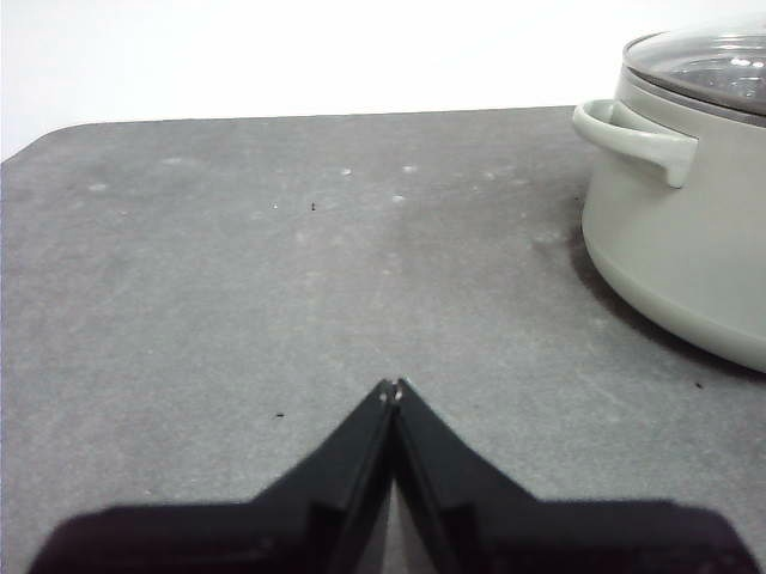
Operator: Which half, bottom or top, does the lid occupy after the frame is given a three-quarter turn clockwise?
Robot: Top
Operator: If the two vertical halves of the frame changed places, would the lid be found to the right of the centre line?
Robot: No
